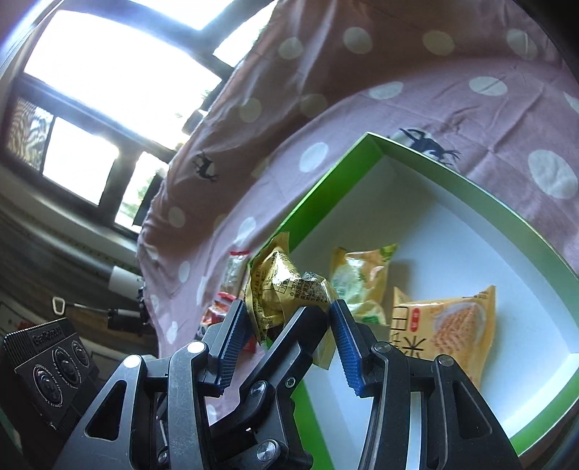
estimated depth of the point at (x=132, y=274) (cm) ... 113.6
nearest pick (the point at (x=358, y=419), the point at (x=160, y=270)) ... point at (x=358, y=419)
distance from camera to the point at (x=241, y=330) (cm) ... 10.1
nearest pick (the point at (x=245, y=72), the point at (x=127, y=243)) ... point at (x=245, y=72)
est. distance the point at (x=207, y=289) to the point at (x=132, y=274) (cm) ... 104.1
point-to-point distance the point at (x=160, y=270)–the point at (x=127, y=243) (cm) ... 89.3
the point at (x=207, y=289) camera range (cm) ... 46.0
